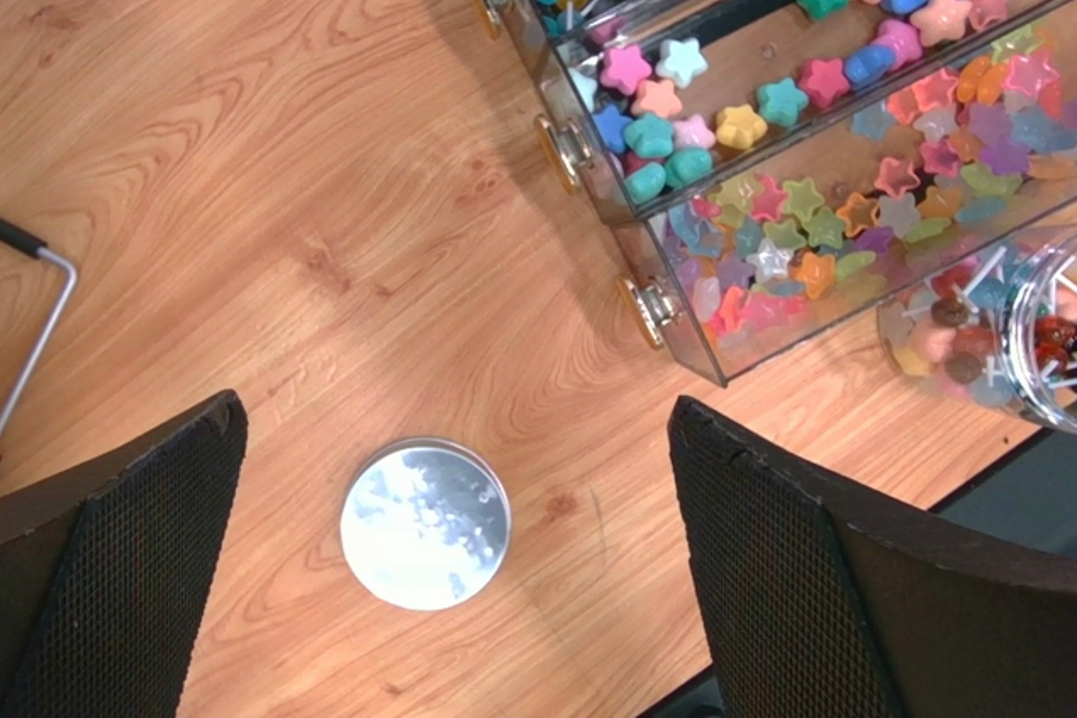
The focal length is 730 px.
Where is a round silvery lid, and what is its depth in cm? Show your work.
Location: (424, 513)
Edges: (388, 602), (464, 448)
Apparent size = sqrt((464 - 388)**2 + (602 - 448)**2) = 172 px
Actual size ~ 8.7 cm
Depth = focal length * actual size / apparent size = 730 * 8.7 / 172 = 36.9 cm
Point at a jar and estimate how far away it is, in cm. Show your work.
Location: (1016, 335)
Edges: (1023, 231), (1023, 418)
Apparent size = 418 - 231 = 187 px
Actual size ~ 7.8 cm
Depth = focal length * actual size / apparent size = 730 * 7.8 / 187 = 30.4 cm
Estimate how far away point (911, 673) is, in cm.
6.9
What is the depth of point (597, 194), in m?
0.34
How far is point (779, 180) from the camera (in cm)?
35.9
